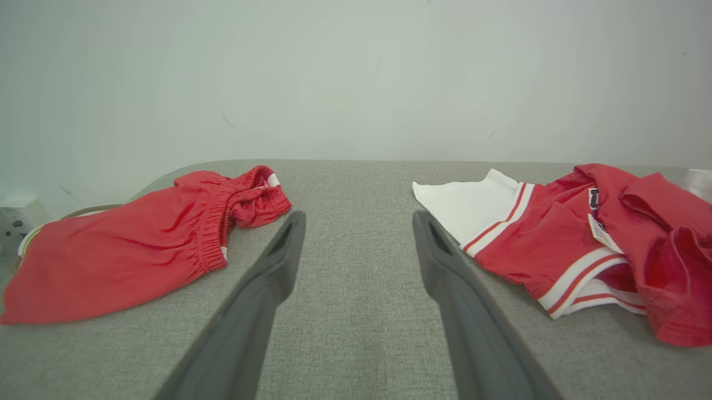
> Which is the far one, the spot at pixel <415, 101> or the spot at pixel <312, 364>?
the spot at pixel <415, 101>
> ok so the spot at pixel <522, 324> and the spot at pixel <474, 67>, which one is further away from the camera in this shot
the spot at pixel <474, 67>
> Tell me how far into the scene the spot at pixel <287, 314> sits, measured from the camera. In inches, please.
~7.8 inches
> What's the camera's distance to the spot at pixel <537, 246>? In inches, please.
~8.6 inches
> From where this photo was taken, how far away is the spot at pixel <245, 40>? In inches, please.
~19.6 inches
> Not the pixel distance, the real one: how far is the spot at pixel <537, 246> from the spot at pixel <474, 67>? In inches, please.
~16.8 inches
